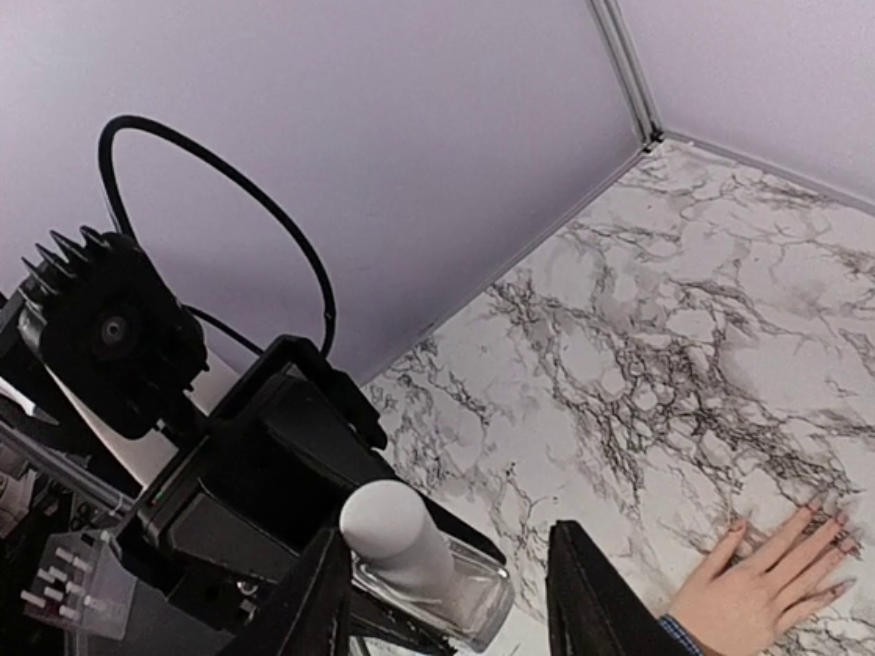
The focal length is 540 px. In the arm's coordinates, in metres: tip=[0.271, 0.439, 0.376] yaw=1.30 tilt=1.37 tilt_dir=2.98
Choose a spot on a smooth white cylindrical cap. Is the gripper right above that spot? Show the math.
Smooth white cylindrical cap: pixel (388, 527)
Where the gripper would land: (448, 550)
Error right in the picture: about -0.005 m
Error up in the picture: about 0.001 m
Picture right, in the arm's axes = (cos(yaw), sin(yaw)) = (cos(1.30), sin(1.30)) = (0.267, 0.964)
Picture up, in the arm's axes = (-sin(yaw), cos(yaw)) = (-0.964, 0.267)
Move = error right * picture right + error up * picture up = -0.005 * (0.267, 0.964) + 0.001 * (-0.964, 0.267) = (-0.002, -0.005) m
New position = tip + move = (0.271, 0.439) + (-0.002, -0.005) = (0.269, 0.434) m
Distance to move = sqrt((-0.002)^2 + (-0.005)^2) = 0.005 m
Lined up (within 0.02 m)? 0.005 < 0.02, so yes
